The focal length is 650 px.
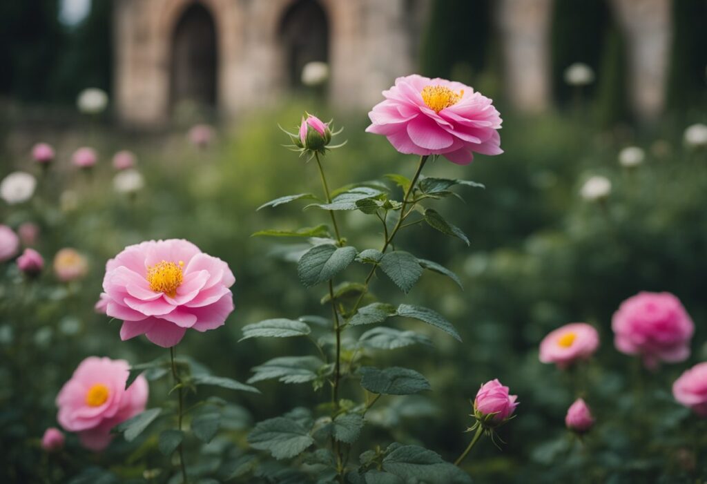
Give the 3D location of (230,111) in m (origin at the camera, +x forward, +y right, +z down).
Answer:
(11.12, -2.10, -2.24)

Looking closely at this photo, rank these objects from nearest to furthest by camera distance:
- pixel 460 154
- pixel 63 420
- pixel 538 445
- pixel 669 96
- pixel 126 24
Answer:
pixel 460 154 → pixel 63 420 → pixel 538 445 → pixel 669 96 → pixel 126 24

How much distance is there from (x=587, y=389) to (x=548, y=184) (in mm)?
1546

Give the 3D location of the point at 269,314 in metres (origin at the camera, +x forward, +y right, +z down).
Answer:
(3.27, -0.42, 0.37)

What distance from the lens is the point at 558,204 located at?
163 inches

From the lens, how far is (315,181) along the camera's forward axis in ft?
11.9

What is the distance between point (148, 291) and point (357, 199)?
36cm

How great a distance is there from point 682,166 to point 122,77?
10668 millimetres

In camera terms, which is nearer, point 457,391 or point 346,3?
point 457,391

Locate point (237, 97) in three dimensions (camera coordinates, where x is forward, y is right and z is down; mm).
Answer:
(11258, -2023, -2509)

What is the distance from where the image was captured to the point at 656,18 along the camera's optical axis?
9.47 m

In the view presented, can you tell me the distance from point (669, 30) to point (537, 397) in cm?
864

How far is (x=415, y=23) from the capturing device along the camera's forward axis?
10.3m

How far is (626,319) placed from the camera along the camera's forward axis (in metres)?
1.71

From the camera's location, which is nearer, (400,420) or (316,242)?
(316,242)

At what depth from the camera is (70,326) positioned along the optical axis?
1.96m

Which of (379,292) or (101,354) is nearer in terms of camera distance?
(101,354)

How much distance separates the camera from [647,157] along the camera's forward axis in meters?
5.23

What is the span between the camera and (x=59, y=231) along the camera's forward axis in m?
2.75

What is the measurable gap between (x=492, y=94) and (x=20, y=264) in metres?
3.80

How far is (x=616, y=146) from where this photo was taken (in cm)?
610

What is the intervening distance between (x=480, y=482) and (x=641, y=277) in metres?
1.59

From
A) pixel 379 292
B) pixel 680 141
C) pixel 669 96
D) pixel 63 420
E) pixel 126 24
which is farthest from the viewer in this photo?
pixel 126 24
